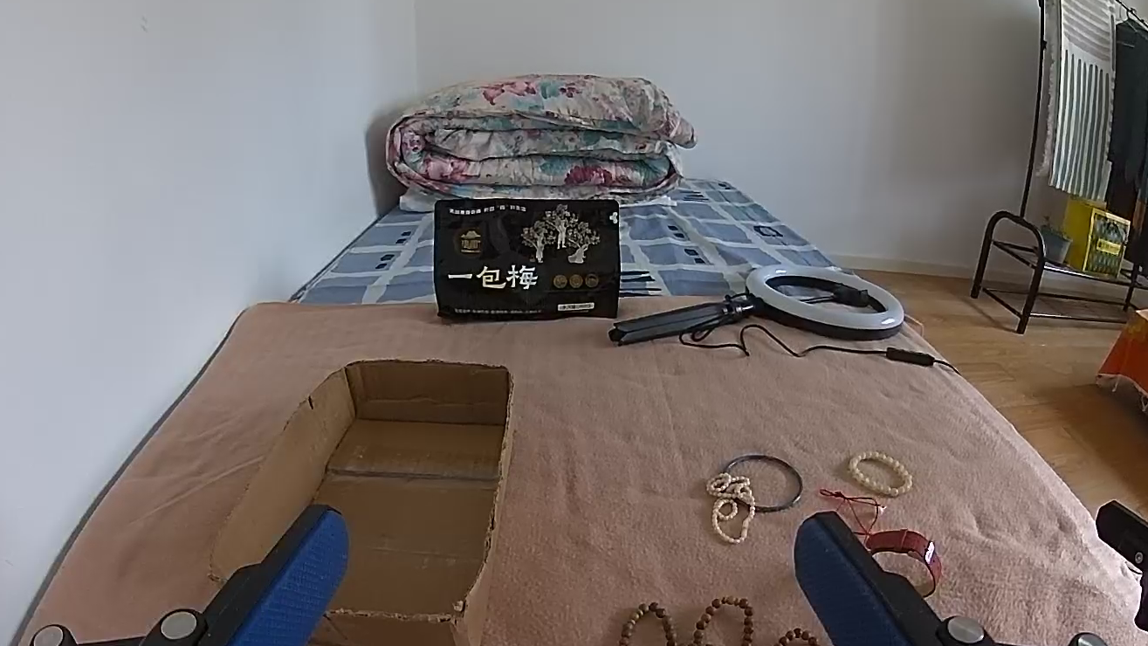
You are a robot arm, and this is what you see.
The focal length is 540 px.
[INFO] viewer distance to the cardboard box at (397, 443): 458 millimeters
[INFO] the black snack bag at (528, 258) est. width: 151 millimeters
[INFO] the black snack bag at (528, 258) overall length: 235 millimeters
